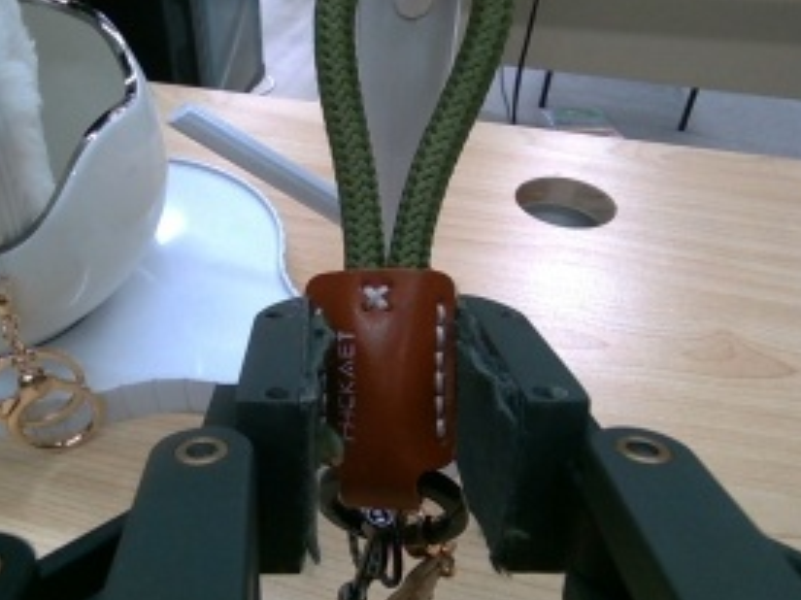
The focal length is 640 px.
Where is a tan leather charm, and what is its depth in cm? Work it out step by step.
Location: (388, 307)
Edge pixels: (381, 269), (381, 508)
Span in pixels = 508 - 269 = 239 px
Real span ~ 3.5 cm
Depth = focal length * real span / span in pixels = 640 * 3.5 / 239 = 9.4 cm
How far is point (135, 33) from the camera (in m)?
1.325
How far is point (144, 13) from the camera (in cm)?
131.4
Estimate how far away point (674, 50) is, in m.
1.267
